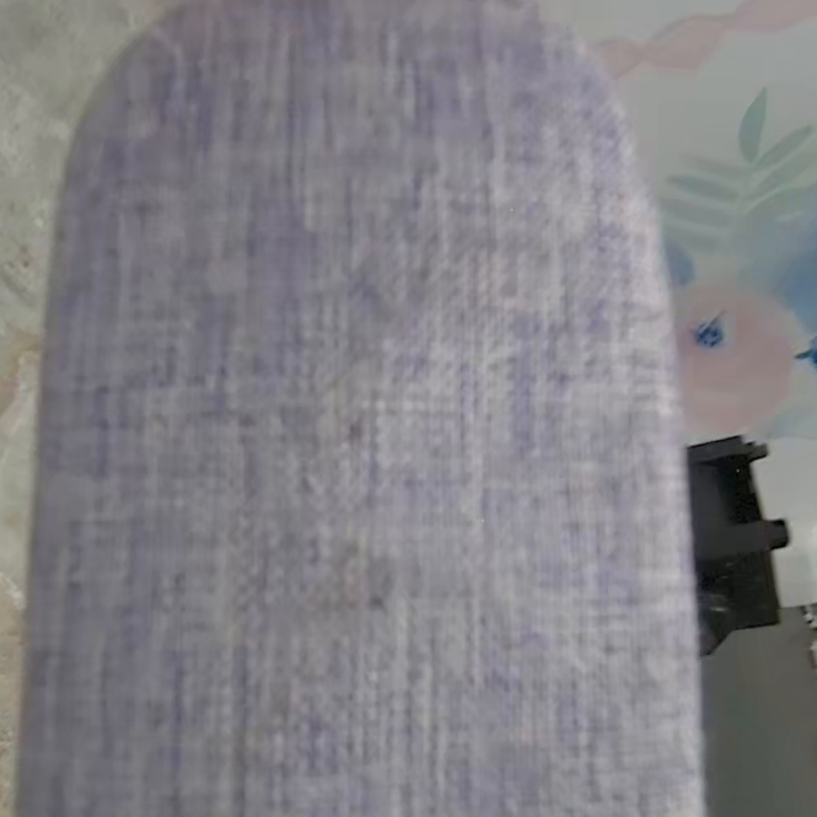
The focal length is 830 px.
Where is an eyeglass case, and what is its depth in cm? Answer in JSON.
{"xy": [349, 576], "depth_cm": 6.5}
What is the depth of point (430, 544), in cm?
6.6
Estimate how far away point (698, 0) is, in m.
0.54
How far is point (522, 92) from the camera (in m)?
0.07
